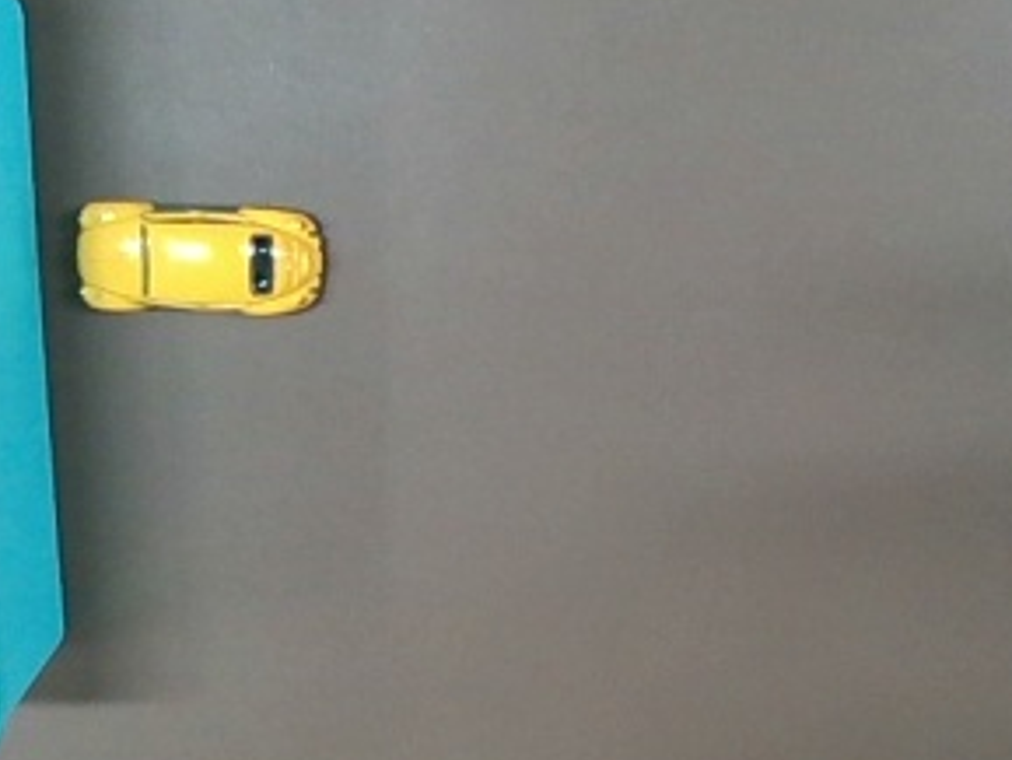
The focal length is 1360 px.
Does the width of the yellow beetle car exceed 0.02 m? Yep.
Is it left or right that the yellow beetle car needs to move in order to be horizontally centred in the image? Right.
